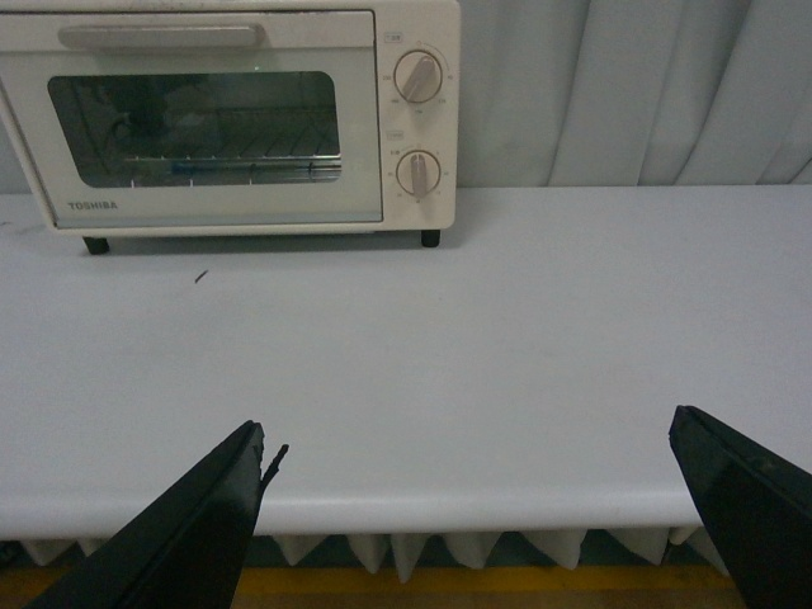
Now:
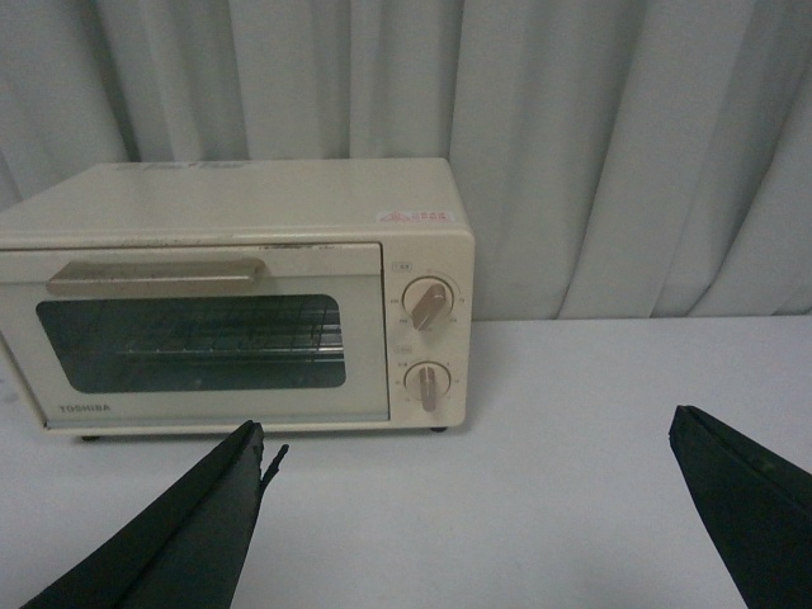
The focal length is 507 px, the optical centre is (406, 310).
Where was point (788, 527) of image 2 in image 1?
on the gripper
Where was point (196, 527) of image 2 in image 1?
on the gripper
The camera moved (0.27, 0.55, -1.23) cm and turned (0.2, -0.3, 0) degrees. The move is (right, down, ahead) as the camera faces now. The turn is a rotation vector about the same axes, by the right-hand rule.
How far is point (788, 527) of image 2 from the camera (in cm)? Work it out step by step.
Same point in image 1: it moves with the camera, so can't triangulate
Depth ≈ 7.3 cm
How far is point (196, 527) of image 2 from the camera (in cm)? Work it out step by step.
Same point in image 1: it moves with the camera, so can't triangulate
Depth ≈ 7.3 cm
